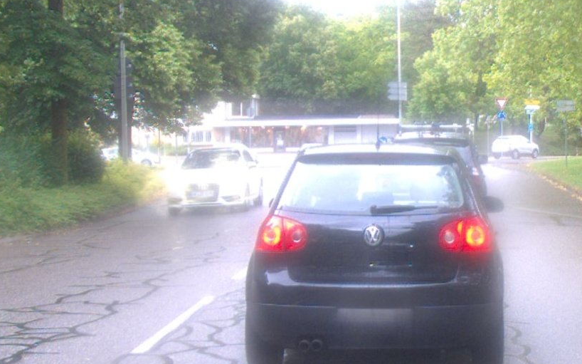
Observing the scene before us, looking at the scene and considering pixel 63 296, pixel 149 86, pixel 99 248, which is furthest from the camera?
pixel 149 86

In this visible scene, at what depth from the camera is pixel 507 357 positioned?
7.23 metres

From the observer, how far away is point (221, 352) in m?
8.67

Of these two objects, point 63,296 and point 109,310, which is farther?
point 63,296

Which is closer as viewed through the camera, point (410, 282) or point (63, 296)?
point (410, 282)

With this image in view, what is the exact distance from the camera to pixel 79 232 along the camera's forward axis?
2176 centimetres

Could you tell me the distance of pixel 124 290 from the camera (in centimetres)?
1242

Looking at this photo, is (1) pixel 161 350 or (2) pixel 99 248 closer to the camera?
(1) pixel 161 350

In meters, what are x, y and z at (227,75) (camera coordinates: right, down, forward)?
(-3.35, -5.43, 62.00)

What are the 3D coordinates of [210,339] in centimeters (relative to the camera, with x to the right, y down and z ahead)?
(-61, 116, 910)

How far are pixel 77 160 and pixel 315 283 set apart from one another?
24.1 meters

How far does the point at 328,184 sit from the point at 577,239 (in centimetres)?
1071

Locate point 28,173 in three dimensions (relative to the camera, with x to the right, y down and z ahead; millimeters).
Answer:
(-5304, -182, 24514)

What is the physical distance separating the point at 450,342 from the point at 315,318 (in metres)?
0.84

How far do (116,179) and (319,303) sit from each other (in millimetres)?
25684

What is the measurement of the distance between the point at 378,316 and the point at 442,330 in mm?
420

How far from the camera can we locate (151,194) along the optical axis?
36.2 metres

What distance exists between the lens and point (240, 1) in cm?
2703

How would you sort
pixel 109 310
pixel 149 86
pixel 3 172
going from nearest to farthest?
pixel 109 310 < pixel 3 172 < pixel 149 86

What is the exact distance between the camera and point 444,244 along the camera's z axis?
7.13 meters

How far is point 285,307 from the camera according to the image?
7147 mm

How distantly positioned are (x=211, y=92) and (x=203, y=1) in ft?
90.1

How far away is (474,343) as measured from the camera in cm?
708
